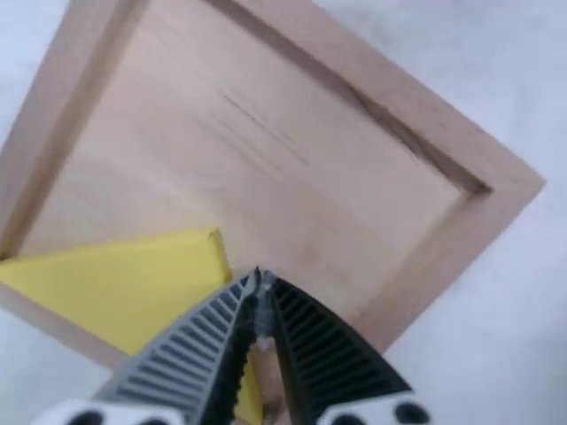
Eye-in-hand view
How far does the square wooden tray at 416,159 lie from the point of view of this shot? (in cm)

Approximately 10.6 cm

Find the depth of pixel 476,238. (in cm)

Approximately 11.1 cm

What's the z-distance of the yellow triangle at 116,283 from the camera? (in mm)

Approximately 113 mm

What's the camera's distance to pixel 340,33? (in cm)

Approximately 9.3 cm

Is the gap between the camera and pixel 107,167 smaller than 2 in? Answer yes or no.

No

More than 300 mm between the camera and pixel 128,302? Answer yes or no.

No

